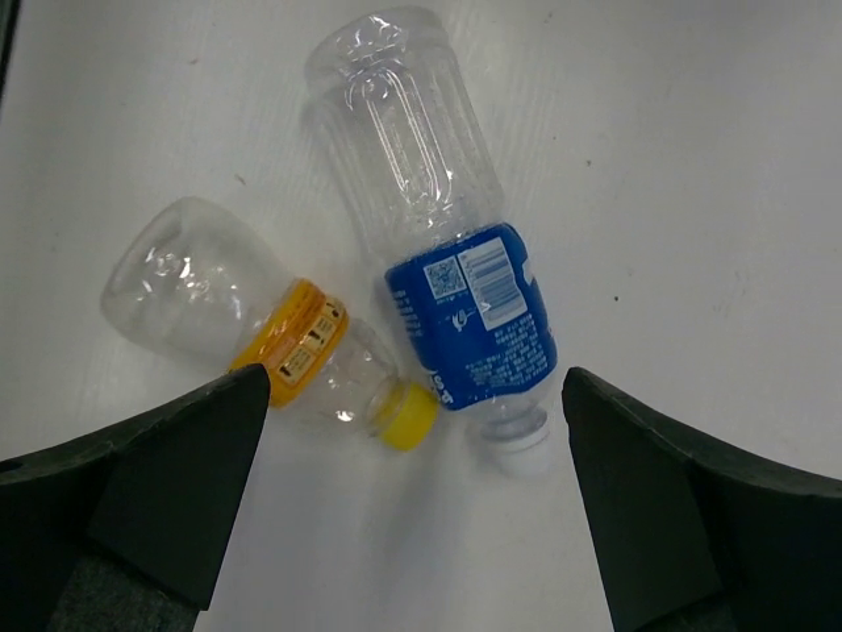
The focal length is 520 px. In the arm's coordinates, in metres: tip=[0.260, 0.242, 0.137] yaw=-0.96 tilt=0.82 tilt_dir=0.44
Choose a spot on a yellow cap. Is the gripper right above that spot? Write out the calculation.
Yellow cap: at (408, 418)
Going straight down, the gripper lands at: (381, 333)
Gap right in the picture ≈ 0.010 m
Gap up in the picture ≈ -0.036 m
Picture right, in the arm's axes = (cos(yaw), sin(yaw)) = (cos(-0.96), sin(-0.96)) = (0.574, -0.819)
Picture up, in the arm's axes = (-sin(yaw), cos(yaw)) = (0.819, 0.574)
Move = gap right · picture right + gap up · picture up = 0.010 · (0.574, -0.819) + (-0.036) · (0.819, 0.574) = (-0.024, -0.029) m
Goal = tip + move = (0.260, 0.242) + (-0.024, -0.029) = (0.236, 0.213) m
Distance to move = √((-0.024)² + (-0.029)²) = 0.038 m
Lined up (within 0.02 m)? 0.038 ≥ 0.02, so no
